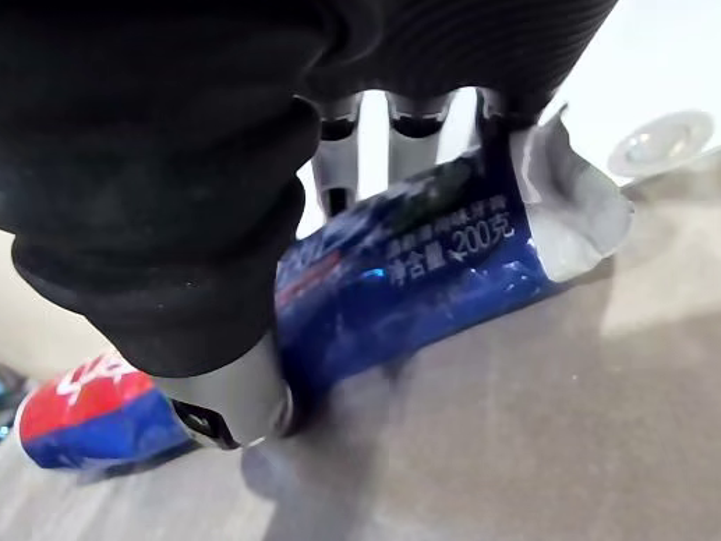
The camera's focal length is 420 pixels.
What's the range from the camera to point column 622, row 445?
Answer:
~5.4 cm
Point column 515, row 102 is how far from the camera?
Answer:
~7.9 cm
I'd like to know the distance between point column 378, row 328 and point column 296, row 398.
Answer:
~2.9 cm
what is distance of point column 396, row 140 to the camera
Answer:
~12.1 cm
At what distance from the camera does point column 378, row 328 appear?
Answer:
~9.5 cm
